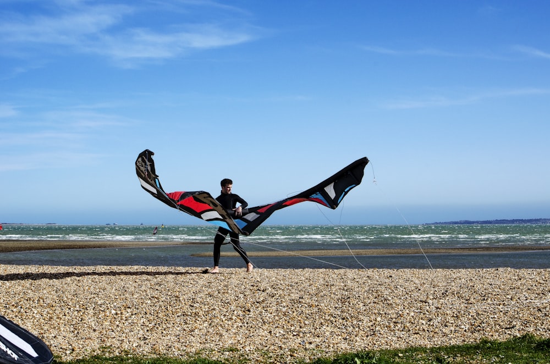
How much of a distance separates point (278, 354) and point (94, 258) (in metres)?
20.1

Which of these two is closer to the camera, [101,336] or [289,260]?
[101,336]

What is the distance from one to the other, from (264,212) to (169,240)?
40507mm

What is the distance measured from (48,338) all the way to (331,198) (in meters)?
6.92

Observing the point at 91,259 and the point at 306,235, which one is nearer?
the point at 91,259

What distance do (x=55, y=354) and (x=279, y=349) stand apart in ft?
9.92

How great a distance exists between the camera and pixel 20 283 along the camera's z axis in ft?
40.1

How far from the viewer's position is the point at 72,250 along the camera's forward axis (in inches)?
1293

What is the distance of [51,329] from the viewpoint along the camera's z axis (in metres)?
8.39

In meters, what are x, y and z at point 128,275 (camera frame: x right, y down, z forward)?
(-3.82, 2.45, 13.55)

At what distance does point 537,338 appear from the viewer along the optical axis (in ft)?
25.7

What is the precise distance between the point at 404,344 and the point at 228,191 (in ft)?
21.4

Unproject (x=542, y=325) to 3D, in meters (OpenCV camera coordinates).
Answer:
(4.56, 2.44, 8.82)

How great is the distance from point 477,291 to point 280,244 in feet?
101

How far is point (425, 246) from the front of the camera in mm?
39312

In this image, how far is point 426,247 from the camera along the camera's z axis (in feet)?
123

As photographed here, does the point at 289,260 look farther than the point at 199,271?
Yes

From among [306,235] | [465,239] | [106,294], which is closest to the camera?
[106,294]

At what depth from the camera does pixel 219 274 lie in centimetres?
1362

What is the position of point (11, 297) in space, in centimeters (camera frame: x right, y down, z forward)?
(-539, 237, 1060)

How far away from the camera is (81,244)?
135 ft

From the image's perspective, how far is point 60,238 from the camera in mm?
56500

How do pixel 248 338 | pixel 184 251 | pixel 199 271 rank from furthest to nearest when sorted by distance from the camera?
pixel 184 251
pixel 199 271
pixel 248 338
